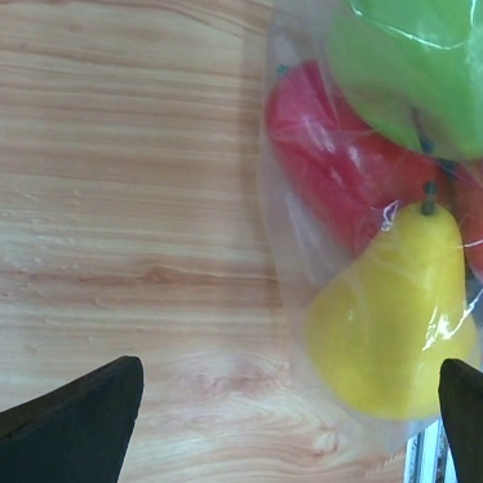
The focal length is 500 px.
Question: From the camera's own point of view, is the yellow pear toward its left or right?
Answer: Right

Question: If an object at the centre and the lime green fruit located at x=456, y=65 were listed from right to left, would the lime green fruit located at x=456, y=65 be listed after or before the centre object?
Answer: Before

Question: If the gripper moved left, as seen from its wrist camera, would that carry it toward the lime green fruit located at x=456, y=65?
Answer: No

